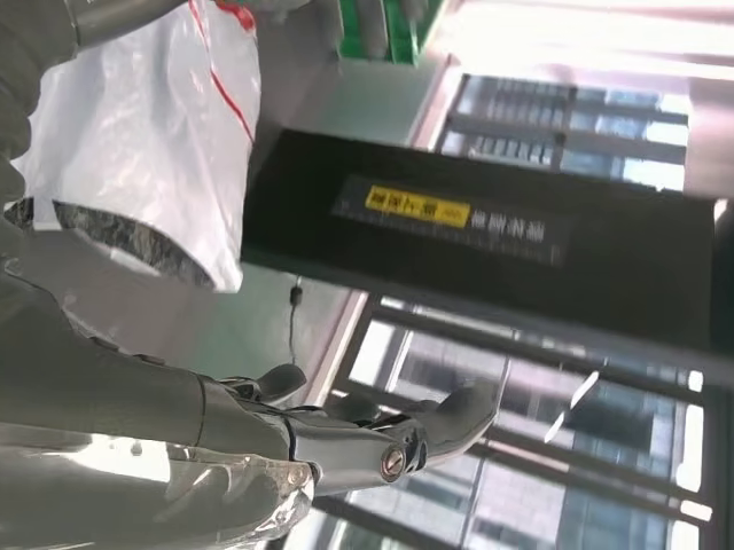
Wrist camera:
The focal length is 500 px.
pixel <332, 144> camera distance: 45.2 cm
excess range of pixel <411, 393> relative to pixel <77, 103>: 252.8 cm
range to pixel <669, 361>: 33.0 cm
